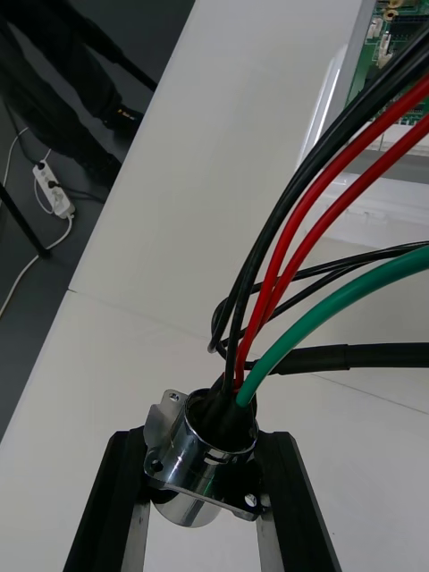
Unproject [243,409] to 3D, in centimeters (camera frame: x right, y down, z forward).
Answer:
(0.9, 3.5, 9.7)

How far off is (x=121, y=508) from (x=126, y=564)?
0.034 feet

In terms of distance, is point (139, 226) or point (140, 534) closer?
point (140, 534)

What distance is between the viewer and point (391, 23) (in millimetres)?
250

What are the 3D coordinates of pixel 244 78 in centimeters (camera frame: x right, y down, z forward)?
(4.3, -27.0, 45.4)

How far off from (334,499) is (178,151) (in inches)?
16.28

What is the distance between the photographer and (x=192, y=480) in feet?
0.30

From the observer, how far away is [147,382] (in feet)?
1.21

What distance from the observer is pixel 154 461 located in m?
0.09

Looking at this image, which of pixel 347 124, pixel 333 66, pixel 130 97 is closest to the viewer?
pixel 347 124

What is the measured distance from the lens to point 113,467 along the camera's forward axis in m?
0.09

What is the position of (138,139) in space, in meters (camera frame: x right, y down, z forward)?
(-0.100, -0.197, 0.475)

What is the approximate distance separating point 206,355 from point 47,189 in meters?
1.22

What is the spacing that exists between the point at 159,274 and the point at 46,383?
18.1cm

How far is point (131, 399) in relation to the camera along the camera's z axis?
36.9 cm

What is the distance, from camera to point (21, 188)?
1.46 meters

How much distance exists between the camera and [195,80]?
47.7cm

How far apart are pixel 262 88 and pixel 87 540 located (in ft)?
1.60

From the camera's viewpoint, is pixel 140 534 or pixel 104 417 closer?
pixel 140 534

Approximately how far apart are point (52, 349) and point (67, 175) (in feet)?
3.84

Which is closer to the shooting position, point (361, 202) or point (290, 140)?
point (361, 202)

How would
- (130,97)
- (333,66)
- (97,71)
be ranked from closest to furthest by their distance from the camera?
(333,66)
(97,71)
(130,97)

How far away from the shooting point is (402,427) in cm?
29.7
